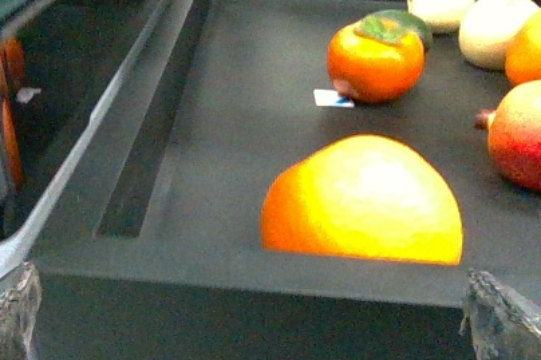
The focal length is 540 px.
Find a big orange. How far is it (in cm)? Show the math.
Pixel: (363, 201)
Edge pixels: (269, 189), (457, 203)
Apparent size = sqrt((457 - 269)^2 + (203 - 189)^2) = 189 px
True size ≈ 8.3 cm
Depth = focal length * true size / apparent size = 540 * 8.3 / 189 = 23.7 cm
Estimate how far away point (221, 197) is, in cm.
35.2
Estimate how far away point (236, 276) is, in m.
0.174
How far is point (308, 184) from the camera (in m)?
0.234
